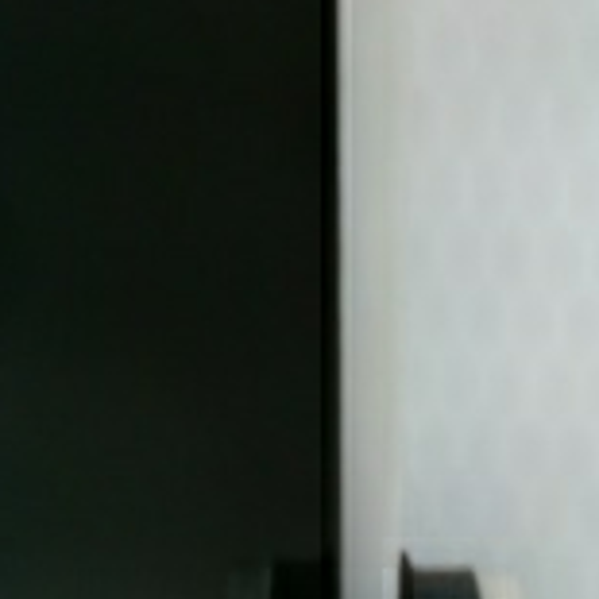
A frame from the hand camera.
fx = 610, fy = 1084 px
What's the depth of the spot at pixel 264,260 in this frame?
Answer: ~0.117 metres
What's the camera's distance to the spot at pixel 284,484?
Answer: ~0.123 metres
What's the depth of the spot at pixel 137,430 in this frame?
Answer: ~0.127 metres
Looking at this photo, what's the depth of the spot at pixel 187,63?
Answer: ~0.114 metres
